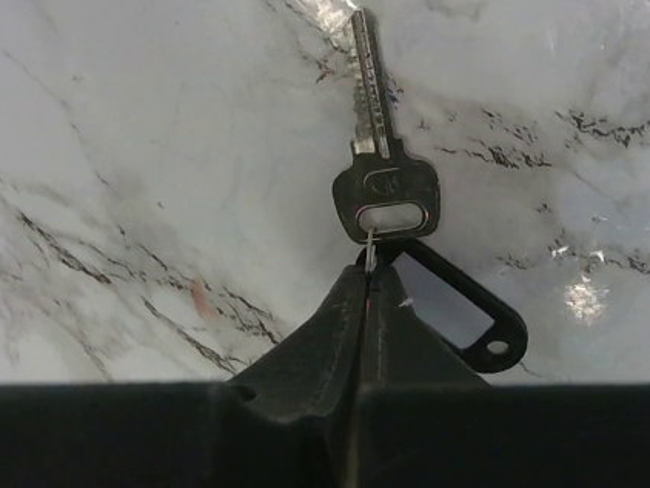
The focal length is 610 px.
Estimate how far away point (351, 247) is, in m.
0.151
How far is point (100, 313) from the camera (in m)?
0.177
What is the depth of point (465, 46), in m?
0.125
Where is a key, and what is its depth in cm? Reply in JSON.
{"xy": [385, 197], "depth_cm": 14.1}
